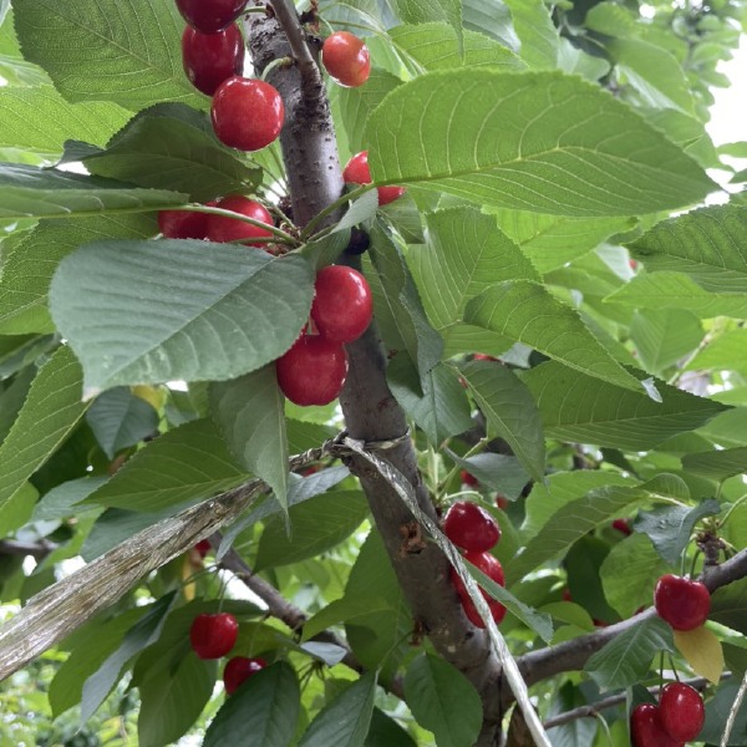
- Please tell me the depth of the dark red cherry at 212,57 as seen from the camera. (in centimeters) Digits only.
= 42.6
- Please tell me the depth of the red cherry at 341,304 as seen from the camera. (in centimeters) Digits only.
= 39.7
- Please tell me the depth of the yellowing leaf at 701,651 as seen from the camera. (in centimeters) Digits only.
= 56.8
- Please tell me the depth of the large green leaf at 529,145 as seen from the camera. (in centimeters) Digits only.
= 36.3
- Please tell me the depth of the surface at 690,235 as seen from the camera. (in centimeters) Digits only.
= 46.6
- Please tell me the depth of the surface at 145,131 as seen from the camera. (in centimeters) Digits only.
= 39.2
